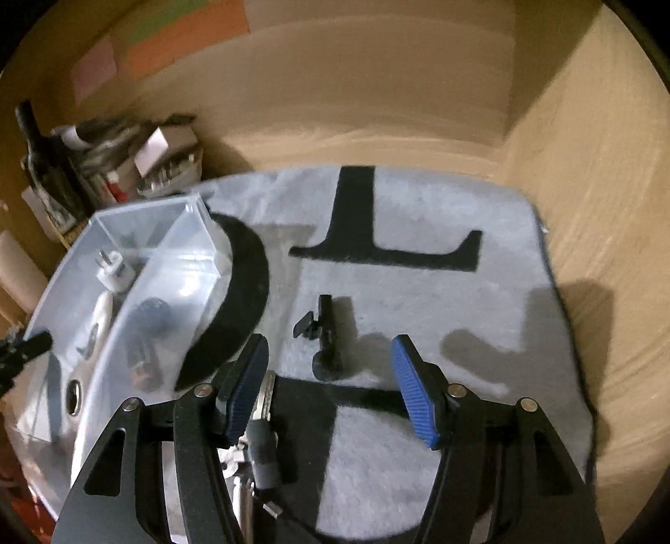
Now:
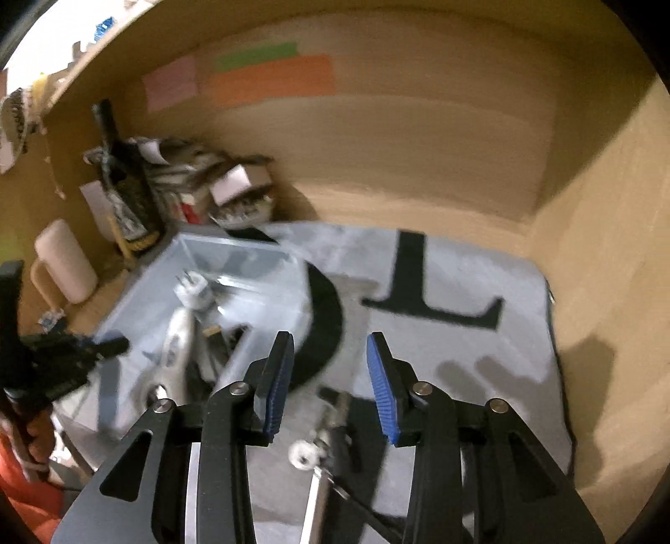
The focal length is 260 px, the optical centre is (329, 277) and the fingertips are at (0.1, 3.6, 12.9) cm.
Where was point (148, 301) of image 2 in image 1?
[79, 291]
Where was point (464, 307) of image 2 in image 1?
[429, 246]
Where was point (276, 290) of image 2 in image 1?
[192, 253]
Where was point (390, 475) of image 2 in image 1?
[338, 485]
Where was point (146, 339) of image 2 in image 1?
[79, 333]
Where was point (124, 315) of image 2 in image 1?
[48, 310]
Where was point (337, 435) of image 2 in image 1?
[261, 432]
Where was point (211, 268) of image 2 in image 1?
[129, 243]
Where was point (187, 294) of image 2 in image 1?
[106, 276]
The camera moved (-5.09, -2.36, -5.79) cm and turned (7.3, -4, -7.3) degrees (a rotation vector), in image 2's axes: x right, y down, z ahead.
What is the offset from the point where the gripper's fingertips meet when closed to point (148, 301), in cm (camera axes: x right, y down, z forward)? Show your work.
In image 1: (79, 291)
Lens distortion: too large to triangulate
Depth by eye ~ 23.2 cm
Right of the camera ~ -19.8 cm
Down from the camera ~ 2.6 cm
From the fingertips = (right, down, depth) - fingertips = (-19.8, 2.6, 23.2) - (0.1, 3.6, 12.9) = (-19.9, -1.0, 10.3) cm
Is that point where the fingertips would close? no
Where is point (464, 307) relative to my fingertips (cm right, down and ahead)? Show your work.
In image 1: (429, 246)
Lens distortion: too large to triangulate
Depth by eye ~ 26.9 cm
Right of the camera ~ 15.5 cm
Down from the camera ~ 3.4 cm
From the fingertips = (right, down, depth) - fingertips = (15.5, 3.4, 26.9) - (0.1, 3.6, 12.9) = (15.4, -0.2, 14.0) cm
Is that point where the fingertips would close? no
